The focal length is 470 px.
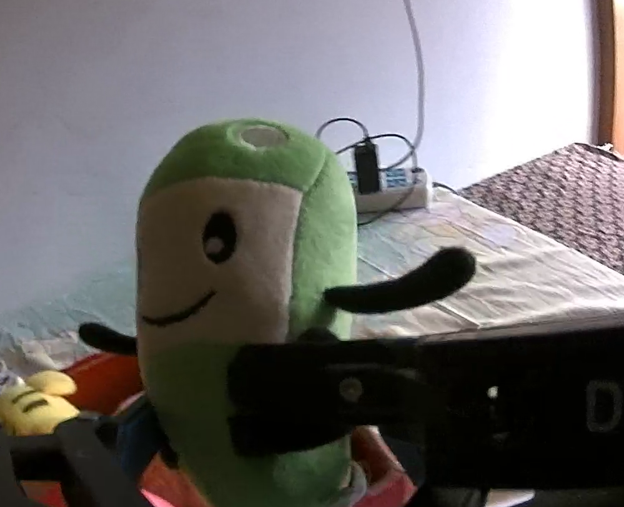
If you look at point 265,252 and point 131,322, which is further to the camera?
point 131,322

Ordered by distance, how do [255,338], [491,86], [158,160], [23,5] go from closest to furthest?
[255,338] → [23,5] → [158,160] → [491,86]

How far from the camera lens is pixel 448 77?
0.875 m

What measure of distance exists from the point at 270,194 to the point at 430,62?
857mm

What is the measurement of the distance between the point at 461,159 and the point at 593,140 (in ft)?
2.130

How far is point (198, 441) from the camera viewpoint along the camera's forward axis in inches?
4.19

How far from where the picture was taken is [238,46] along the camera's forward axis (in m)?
0.650

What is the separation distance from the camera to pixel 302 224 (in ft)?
0.342

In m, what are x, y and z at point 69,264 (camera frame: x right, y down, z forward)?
(-0.362, 0.012, 0.631)

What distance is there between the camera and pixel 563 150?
3.769 feet

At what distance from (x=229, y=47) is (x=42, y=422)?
594 mm

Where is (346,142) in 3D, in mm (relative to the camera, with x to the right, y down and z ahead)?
(63, -198, 811)

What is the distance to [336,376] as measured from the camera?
86mm

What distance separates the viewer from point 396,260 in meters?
0.576

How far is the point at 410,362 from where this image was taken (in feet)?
0.249

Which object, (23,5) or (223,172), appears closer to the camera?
(223,172)

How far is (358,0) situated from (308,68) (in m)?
0.159

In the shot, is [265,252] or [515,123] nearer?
[265,252]

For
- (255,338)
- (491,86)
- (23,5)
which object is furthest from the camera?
(491,86)

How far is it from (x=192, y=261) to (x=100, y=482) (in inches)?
2.07

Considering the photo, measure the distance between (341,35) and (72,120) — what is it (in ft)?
1.485

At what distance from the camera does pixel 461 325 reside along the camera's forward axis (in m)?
0.455

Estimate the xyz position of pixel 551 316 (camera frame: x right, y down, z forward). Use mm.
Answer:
(253, 63, 441)
